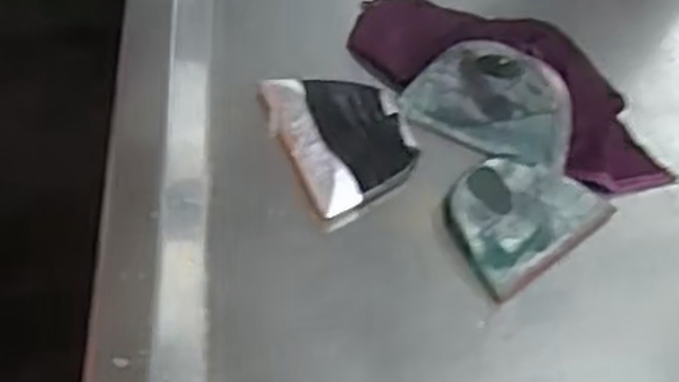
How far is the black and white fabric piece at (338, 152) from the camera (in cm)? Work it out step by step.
Edge pixels: (268, 80), (346, 222)
True size ≈ 7.8 cm
Size in the image = √((346 − 268)² + (222 − 80)²) = 162 px
Focal length ≈ 970 px
Distance from the camera = focal length × true size / size in the image = 970 × 7.8 / 162 = 46.7 cm
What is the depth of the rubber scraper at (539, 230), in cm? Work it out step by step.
Edge pixels: (486, 293), (607, 199)
True size ≈ 7.2 cm
Size in the image = √((607 − 486)² + (293 − 199)²) = 153 px
Distance from the camera = focal length × true size / size in the image = 970 × 7.2 / 153 = 45.6 cm
